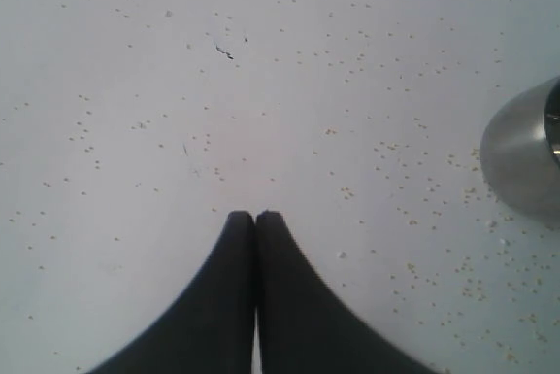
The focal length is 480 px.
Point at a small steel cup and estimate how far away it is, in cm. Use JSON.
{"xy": [519, 148], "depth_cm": 23.5}
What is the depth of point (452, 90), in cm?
30.6
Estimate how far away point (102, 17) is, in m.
0.327
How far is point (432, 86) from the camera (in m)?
0.307
